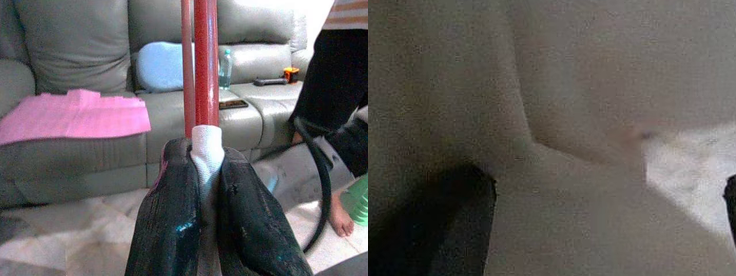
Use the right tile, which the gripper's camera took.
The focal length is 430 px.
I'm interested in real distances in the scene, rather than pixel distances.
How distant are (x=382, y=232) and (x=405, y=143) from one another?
0.071 feet

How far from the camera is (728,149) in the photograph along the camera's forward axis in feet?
2.60

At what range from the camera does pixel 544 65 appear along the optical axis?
92 millimetres

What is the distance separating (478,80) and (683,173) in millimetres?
761

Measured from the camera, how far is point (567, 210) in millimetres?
111

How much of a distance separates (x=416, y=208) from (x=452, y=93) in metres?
0.03

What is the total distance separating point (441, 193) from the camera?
0.260 ft

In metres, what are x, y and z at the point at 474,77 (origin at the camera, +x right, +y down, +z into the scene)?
(-0.015, -0.012, 0.088)

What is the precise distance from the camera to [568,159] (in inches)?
4.07

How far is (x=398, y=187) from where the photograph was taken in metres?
0.09

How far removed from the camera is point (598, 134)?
4.08 inches

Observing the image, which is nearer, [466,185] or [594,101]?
[466,185]

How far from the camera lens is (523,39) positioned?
8.8cm

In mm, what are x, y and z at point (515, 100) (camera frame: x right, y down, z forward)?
(-8, -8, 94)

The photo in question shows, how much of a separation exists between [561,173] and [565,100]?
0.061 feet

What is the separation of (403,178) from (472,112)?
19 millimetres

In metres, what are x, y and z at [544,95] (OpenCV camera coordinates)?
(-0.001, -0.009, 0.095)

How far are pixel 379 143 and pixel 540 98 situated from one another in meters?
0.03

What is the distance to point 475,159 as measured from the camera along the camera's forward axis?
0.323 feet

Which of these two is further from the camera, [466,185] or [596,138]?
[596,138]
